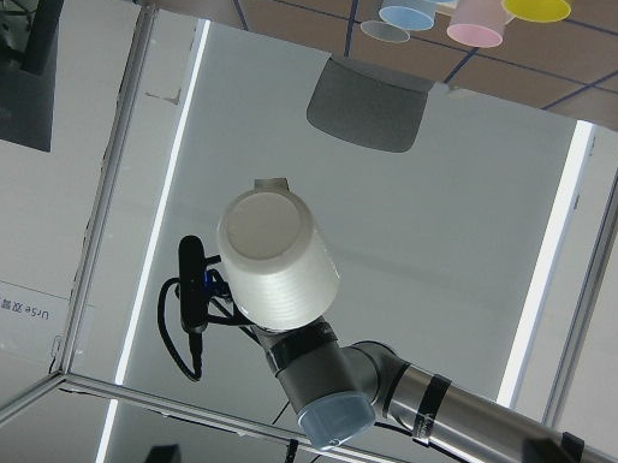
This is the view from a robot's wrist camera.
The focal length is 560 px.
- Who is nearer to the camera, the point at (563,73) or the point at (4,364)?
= point at (563,73)
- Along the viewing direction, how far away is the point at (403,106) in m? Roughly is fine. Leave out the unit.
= 2.2
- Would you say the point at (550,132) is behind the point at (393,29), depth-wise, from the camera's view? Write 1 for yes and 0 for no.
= 1
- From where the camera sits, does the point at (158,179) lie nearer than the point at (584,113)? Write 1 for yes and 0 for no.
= 0
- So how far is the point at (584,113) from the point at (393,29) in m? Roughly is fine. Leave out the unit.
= 0.6
